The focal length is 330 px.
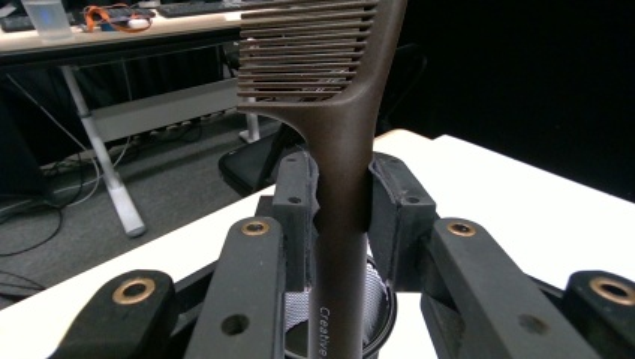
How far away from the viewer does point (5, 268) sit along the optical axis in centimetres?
113.3

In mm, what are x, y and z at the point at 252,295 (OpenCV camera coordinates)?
(-11, 20, 55)

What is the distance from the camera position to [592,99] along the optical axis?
0.895 m

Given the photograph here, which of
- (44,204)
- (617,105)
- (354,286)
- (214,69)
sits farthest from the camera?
(214,69)

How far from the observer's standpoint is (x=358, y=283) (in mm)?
110

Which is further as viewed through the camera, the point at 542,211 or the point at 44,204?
the point at 44,204

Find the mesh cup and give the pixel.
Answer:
(375, 298)

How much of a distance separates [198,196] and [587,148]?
4.734 ft

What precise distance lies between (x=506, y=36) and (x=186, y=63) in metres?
1.433

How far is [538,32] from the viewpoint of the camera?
956mm

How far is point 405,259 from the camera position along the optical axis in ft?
0.270

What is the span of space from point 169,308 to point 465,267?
56 millimetres

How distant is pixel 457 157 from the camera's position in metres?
0.535

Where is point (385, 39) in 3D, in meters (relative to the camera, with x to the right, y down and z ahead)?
(0.019, -0.040, 0.092)

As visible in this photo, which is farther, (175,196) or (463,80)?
(175,196)

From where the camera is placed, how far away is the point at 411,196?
0.082m

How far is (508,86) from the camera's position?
1.074 meters

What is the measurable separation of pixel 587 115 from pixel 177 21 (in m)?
1.271
